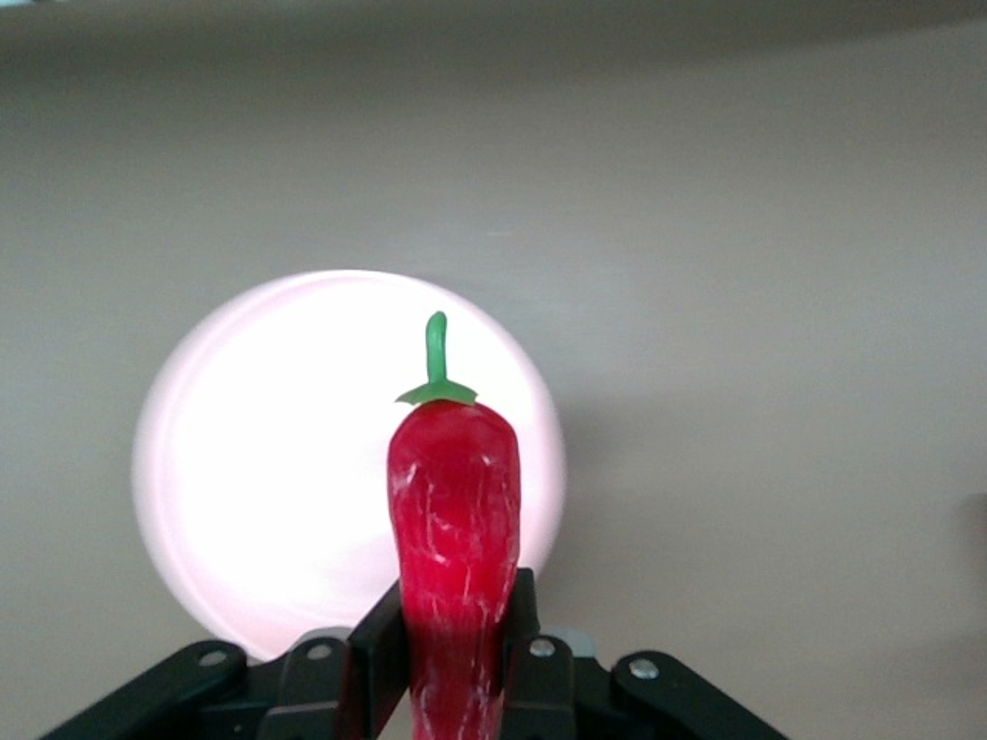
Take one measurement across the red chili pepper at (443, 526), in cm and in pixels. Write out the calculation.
Real span ≈ 2.8 cm
Opposite edges: (394, 526), (518, 526)
Span in the image = 518 - 394 = 124 px
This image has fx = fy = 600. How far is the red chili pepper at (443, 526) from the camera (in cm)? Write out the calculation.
Depth = focal length * real span / span in the image = 600 * 2.8 / 124 = 13.5 cm
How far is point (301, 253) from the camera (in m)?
0.316
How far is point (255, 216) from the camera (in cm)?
31.5
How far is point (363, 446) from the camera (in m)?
0.308
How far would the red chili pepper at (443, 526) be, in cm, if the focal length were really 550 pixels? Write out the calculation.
Depth = focal length * real span / span in the image = 550 * 2.8 / 124 = 12.4 cm
